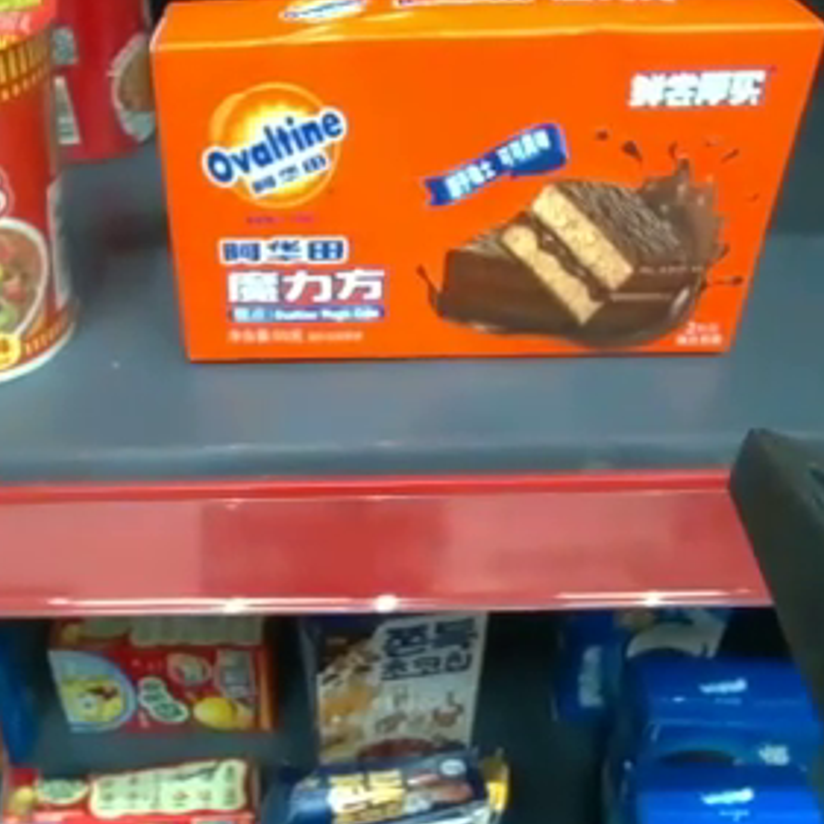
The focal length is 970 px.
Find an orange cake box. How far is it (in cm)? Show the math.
Pixel: (476, 165)
Edges: (169, 184), (785, 165)
Size in pixels = sqrt((785 - 169)^2 + (184 - 165)^2) = 616 px
Physical size ≈ 17.1 cm
Depth = focal length * physical size / size in pixels = 970 * 17.1 / 616 = 26.9 cm
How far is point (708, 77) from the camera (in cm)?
25.2
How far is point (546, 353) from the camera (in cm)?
31.1
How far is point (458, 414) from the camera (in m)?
0.293
